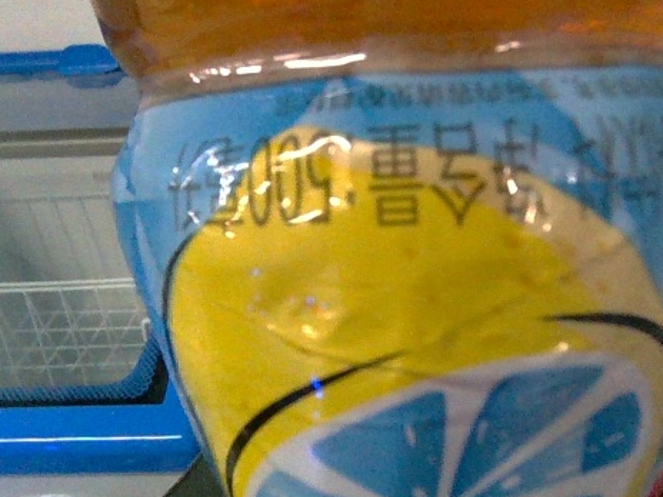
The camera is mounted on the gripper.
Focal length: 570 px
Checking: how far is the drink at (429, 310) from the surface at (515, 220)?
22 mm
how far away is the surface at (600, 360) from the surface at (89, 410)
323 mm
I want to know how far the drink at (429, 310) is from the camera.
78 mm
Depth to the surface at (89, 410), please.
335 mm
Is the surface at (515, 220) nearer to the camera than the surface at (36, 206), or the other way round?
The surface at (515, 220)
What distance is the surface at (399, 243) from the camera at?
84 mm
